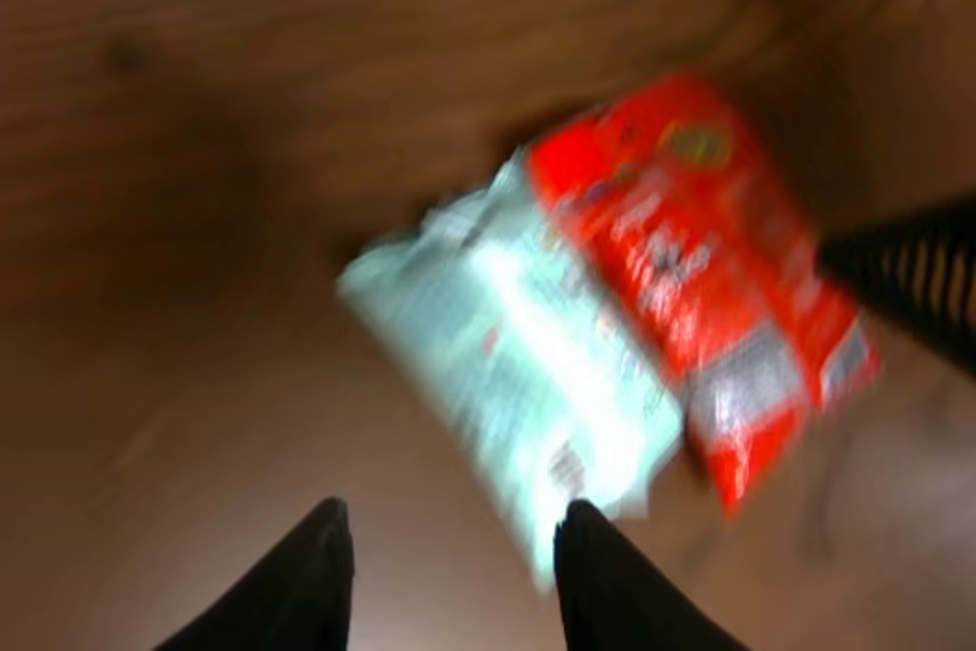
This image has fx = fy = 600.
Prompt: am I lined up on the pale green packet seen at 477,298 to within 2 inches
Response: Yes.

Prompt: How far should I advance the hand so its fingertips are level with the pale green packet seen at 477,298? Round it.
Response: Around 0.13 meters.

